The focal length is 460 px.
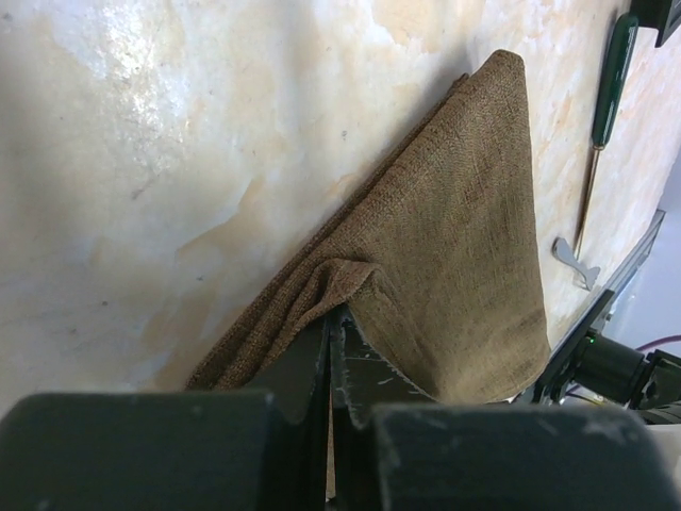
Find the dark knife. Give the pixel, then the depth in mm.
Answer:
(611, 75), 269 mm

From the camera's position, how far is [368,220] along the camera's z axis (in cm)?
14.8

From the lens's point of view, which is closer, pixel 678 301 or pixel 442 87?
pixel 442 87

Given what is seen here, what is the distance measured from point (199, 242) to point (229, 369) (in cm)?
4.2

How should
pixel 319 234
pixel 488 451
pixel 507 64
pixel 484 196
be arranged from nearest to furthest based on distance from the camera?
pixel 488 451 → pixel 319 234 → pixel 507 64 → pixel 484 196

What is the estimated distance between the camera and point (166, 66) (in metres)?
0.09

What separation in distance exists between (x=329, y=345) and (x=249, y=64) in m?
0.07

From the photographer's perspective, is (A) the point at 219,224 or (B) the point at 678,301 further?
(B) the point at 678,301

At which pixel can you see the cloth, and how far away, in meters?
[452, 256], 0.199 meters

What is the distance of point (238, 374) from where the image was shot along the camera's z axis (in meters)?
0.13

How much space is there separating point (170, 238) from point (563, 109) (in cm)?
22.9

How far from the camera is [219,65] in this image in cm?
9.7

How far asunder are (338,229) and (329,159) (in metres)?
0.02

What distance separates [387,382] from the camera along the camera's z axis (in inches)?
3.33

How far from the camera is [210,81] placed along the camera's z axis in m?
0.10

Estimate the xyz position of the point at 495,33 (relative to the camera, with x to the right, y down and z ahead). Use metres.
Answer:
(0.058, -0.083, 0.173)

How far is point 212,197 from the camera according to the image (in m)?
0.11

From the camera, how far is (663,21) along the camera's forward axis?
0.838ft

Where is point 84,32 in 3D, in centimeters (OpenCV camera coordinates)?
(-4.4, -3.8, 7.7)
